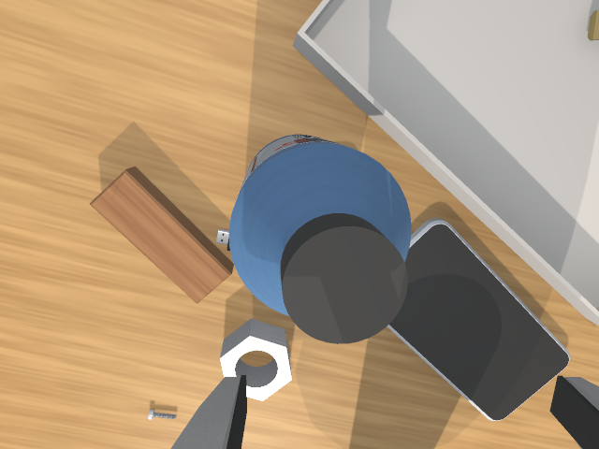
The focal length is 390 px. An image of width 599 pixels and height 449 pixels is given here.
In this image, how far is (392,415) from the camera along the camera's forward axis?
0.267 meters

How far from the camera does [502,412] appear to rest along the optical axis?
0.264 metres

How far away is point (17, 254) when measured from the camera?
218mm

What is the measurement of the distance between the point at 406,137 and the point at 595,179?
5.18 inches

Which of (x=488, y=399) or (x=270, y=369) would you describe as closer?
(x=270, y=369)

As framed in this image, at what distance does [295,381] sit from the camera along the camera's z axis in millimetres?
254

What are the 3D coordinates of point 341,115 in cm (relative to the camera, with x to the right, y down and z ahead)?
(2.3, -6.0, 21.3)

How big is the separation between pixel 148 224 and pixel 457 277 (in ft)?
0.589

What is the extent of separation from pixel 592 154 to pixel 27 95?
0.312 metres

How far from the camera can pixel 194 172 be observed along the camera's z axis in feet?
0.705

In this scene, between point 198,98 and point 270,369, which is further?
point 270,369

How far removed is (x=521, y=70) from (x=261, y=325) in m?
0.206

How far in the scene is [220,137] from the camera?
0.211m

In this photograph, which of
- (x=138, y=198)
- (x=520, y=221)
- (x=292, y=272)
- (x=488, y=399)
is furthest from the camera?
(x=488, y=399)

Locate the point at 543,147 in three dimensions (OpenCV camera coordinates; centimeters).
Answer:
(14.0, -4.4, 22.4)

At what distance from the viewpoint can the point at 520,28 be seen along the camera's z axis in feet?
0.678

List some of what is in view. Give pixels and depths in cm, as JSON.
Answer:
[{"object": "bolt", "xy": [159, 415], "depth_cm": 24.8}, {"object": "block", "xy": [163, 234], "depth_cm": 20.4}, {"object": "nut", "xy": [264, 374], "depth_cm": 24.0}, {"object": "bottle", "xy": [328, 252], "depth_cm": 8.9}, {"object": "phone", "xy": [473, 325], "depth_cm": 24.5}]

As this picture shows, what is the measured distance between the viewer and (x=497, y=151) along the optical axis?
223 mm
